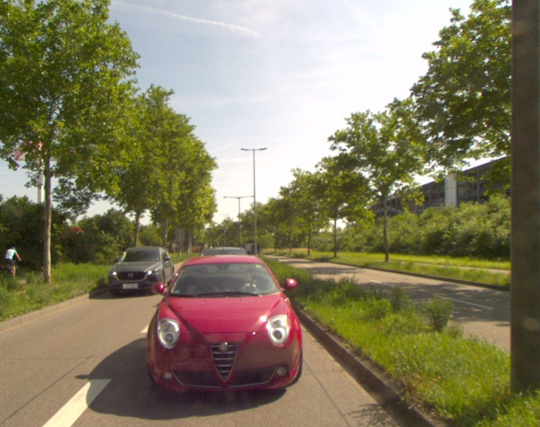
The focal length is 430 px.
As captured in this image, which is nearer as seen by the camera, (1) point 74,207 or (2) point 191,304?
(2) point 191,304

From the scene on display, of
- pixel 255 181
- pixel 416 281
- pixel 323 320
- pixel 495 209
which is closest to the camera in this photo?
pixel 323 320

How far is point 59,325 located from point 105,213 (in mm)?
44625

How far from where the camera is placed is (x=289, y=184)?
209 feet

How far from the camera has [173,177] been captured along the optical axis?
30.6 m

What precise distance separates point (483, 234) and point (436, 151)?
76.1ft

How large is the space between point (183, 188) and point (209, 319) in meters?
35.6

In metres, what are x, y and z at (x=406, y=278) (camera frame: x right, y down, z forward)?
(6.50, 3.27, 21.51)

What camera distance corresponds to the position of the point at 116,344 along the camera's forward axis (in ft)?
23.6

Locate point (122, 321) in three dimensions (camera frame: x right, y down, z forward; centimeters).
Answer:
(-352, 255, 958)

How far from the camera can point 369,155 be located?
3095 centimetres

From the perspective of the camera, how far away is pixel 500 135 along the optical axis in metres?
18.4

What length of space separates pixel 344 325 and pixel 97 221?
48.1 m

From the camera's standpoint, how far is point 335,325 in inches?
286

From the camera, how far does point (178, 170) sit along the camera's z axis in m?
28.8

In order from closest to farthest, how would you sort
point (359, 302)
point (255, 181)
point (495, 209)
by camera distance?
point (359, 302)
point (255, 181)
point (495, 209)

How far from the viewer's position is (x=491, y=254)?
123ft

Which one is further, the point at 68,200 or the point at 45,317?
the point at 68,200

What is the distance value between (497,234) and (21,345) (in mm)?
38943

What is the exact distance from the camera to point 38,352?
21.8ft

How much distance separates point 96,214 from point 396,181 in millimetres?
35806

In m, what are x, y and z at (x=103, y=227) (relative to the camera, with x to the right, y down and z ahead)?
(-20.67, 1.74, 50.39)

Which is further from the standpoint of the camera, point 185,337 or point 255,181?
point 255,181
